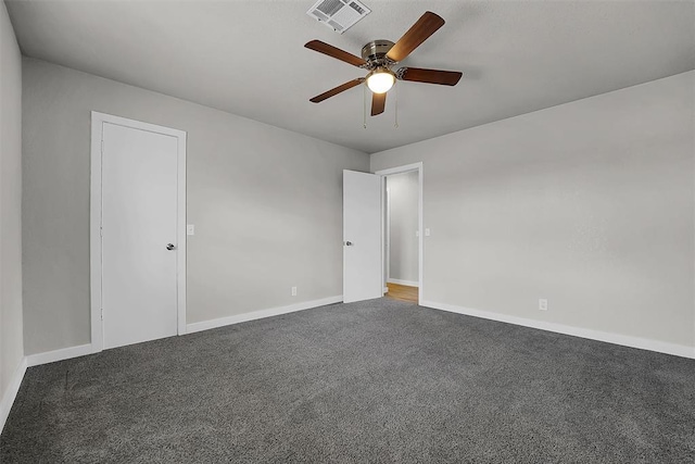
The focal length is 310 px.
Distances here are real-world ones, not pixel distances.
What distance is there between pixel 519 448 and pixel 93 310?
3327 millimetres

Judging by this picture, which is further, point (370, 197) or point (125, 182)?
point (370, 197)

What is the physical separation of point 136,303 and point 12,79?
1.94 metres

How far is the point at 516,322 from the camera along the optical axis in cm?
369

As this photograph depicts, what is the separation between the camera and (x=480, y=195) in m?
4.06

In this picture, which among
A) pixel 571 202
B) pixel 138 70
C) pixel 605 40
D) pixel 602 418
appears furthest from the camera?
pixel 571 202

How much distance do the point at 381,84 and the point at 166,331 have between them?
3.09 metres

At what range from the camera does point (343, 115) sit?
3.68 meters

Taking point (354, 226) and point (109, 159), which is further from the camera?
point (354, 226)

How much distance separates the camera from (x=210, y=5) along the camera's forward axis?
1.92m

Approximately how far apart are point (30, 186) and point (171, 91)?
55.7 inches

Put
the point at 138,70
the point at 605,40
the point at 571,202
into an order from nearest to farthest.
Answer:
the point at 605,40, the point at 138,70, the point at 571,202

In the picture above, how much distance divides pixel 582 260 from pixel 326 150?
11.4ft

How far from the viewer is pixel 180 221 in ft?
10.7

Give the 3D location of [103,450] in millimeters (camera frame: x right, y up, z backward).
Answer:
(-1197, -1072, -1538)

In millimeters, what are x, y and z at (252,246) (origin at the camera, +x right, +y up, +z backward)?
(-1178, -175, -3883)

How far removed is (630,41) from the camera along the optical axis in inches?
89.0

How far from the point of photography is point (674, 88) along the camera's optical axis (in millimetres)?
2773

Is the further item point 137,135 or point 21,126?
point 137,135

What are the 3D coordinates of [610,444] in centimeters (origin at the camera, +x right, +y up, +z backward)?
(133, -107, -158)

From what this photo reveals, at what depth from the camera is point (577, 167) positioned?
3281 mm

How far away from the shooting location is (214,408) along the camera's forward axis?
1906 millimetres

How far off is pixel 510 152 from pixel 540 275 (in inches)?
58.3
